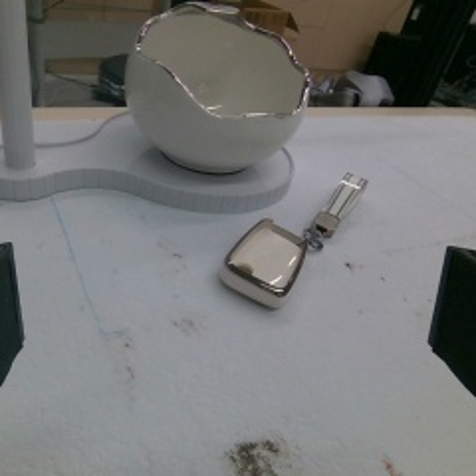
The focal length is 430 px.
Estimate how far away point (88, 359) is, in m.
0.195
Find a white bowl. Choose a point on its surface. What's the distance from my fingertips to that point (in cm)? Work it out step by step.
Where the fingertips would meet: at (219, 266), depth ≈ 11.4 cm
White bowl: at (219, 80), depth ≈ 36.7 cm
Forward = object depth - fingertip depth = 36.7 - 11.4 = 25.3 cm
Right of the fingertips ≈ 2.1 cm
Down from the fingertips ≈ -14.2 cm
Total distance = √(forward² + right² + down²) = √(25.3² + 2.1² + (-14.2)²) = 29.1 cm
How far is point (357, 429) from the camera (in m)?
0.186
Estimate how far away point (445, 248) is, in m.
0.317
